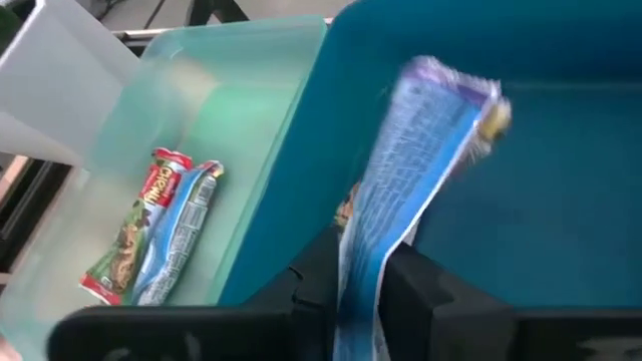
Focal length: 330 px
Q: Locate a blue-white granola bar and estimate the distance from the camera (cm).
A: 416,170, 8.2 centimeters
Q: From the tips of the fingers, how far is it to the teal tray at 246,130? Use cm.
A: I'd put it at 20.2 centimeters.
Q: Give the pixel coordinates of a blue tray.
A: 562,150
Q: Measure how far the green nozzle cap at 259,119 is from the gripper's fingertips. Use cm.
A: I can't see the green nozzle cap here.
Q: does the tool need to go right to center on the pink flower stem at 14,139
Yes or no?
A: This photo doesn't show any pink flower stem.
